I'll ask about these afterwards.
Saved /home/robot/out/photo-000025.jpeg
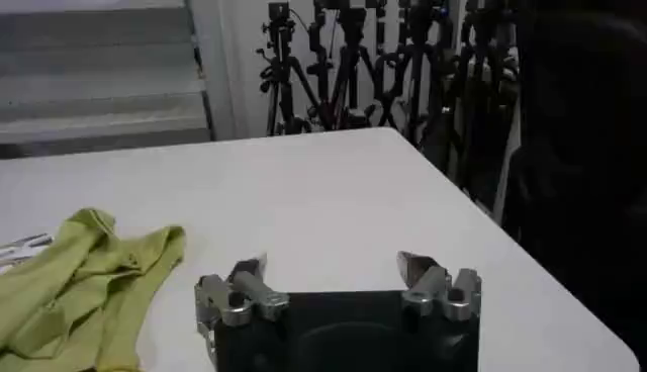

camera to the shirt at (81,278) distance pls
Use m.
Close to 0.334 metres.
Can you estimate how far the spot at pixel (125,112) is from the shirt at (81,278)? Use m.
Around 1.058 metres.
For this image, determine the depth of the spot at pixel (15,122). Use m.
Depth: 1.138 metres.
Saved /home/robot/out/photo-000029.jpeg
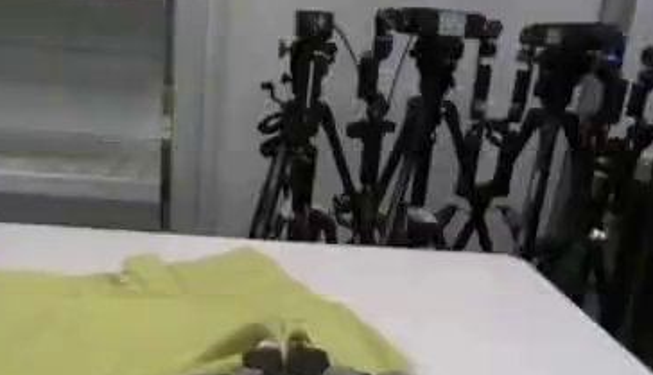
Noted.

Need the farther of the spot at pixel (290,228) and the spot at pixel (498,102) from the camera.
The more distant is the spot at pixel (498,102).
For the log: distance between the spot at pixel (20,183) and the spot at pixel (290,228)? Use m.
Looks like 0.518 metres.
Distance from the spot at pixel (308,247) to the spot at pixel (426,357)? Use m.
Just about 0.243 metres.
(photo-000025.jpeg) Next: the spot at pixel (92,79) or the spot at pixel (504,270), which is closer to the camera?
The spot at pixel (504,270) sits closer.
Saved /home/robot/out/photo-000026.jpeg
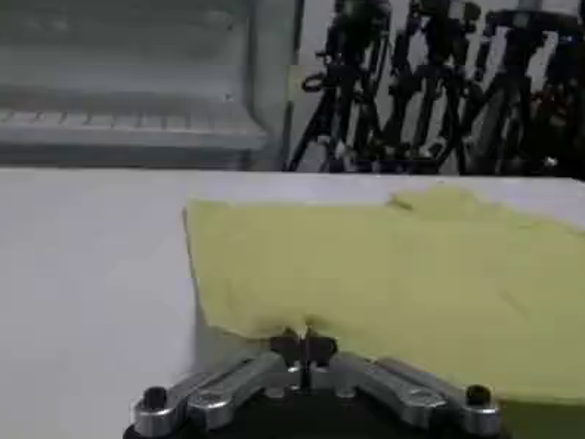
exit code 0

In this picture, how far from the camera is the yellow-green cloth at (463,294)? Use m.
0.442 metres from the camera.
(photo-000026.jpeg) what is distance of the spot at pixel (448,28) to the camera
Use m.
Its depth is about 1.359 metres.
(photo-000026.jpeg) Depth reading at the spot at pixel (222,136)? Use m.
1.121 metres from the camera.
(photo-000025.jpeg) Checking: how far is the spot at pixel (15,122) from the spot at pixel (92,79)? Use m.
They're about 0.328 metres apart.
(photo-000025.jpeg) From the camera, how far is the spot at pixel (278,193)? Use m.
About 0.504 metres from the camera.
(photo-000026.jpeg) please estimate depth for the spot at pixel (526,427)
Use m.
The spot at pixel (526,427) sits about 0.320 metres away.
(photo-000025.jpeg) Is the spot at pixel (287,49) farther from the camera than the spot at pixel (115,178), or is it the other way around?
The farther one is the spot at pixel (287,49).
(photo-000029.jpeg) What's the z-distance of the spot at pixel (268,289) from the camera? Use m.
I'd estimate 0.531 metres.
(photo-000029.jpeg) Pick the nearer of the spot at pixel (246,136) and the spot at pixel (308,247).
The spot at pixel (308,247) is nearer the lens.
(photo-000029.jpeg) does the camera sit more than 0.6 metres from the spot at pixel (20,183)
yes
